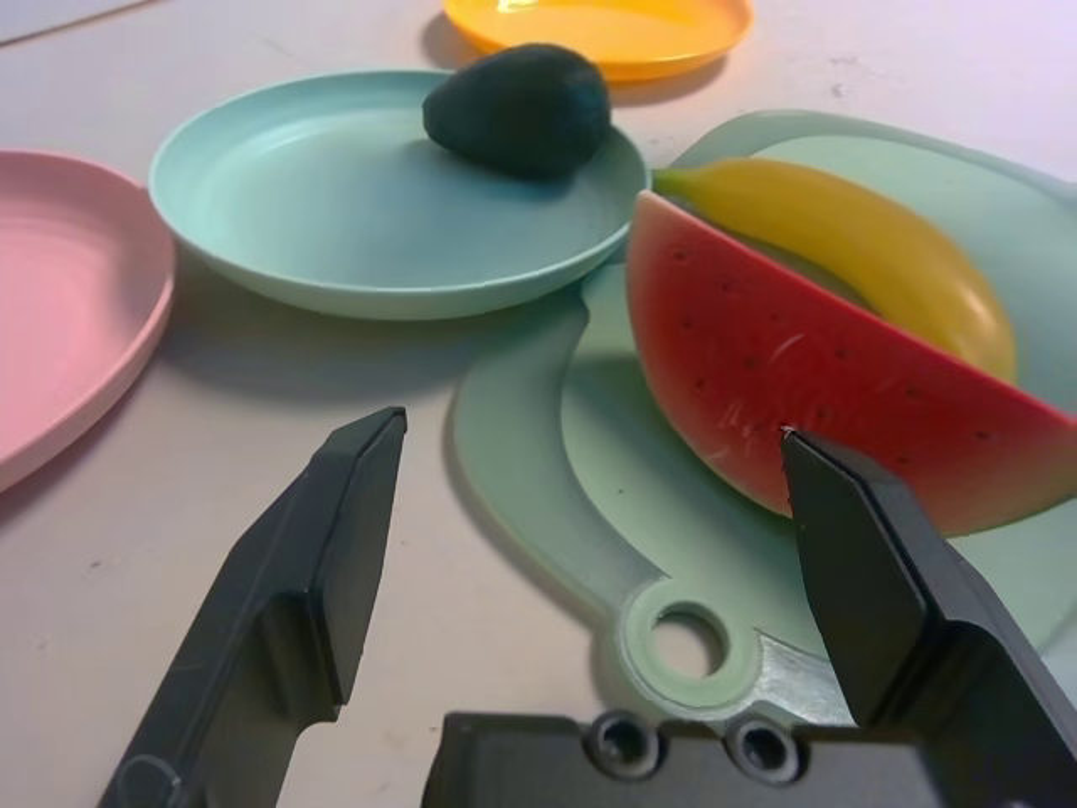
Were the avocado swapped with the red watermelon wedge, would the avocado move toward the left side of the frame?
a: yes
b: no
b
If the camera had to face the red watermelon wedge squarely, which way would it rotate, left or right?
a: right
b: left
a
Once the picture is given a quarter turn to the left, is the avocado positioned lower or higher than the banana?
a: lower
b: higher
a
